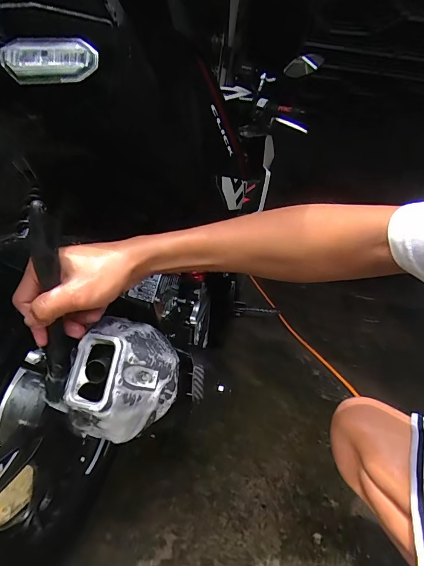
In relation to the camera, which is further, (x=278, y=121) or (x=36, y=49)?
(x=278, y=121)

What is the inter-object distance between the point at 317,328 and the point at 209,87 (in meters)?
1.65

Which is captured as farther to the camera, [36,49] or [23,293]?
[23,293]

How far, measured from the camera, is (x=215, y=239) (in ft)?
1.10

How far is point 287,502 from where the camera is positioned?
783mm

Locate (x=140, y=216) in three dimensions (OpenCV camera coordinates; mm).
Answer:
(-125, -117, 619)

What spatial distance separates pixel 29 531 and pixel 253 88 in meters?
1.30

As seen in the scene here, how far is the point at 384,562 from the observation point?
26.01 inches

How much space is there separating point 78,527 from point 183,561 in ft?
0.66

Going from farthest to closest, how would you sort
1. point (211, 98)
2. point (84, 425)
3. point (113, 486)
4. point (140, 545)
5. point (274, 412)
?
point (274, 412) → point (113, 486) → point (140, 545) → point (211, 98) → point (84, 425)

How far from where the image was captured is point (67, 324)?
0.34 meters

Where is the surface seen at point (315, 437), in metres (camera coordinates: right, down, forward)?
(0.305, 0.455, 1.031)

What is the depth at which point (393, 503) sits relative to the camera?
46.4 centimetres

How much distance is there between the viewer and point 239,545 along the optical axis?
0.67 metres

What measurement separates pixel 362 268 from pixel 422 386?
1.53m

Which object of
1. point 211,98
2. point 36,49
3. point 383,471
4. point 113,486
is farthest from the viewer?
point 113,486

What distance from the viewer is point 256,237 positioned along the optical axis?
1.086ft

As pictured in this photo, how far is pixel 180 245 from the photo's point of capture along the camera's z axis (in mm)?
332

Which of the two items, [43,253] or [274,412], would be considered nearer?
[43,253]

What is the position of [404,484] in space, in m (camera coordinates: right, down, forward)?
(0.246, 0.258, 0.449)

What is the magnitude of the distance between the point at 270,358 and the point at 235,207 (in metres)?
0.95

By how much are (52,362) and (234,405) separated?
0.87 meters

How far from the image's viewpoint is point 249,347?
4.978 ft
